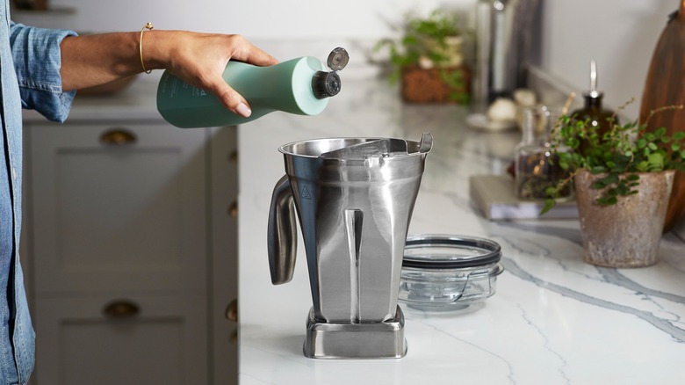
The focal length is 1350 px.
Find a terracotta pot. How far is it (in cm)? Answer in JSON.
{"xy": [623, 221], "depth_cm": 195.0}
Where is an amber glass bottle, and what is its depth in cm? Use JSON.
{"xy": [594, 108], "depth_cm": 227.6}
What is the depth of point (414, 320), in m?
1.777
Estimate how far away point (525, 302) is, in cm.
184.2
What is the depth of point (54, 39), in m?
1.949
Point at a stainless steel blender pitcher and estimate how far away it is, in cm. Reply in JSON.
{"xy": [349, 237], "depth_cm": 160.0}
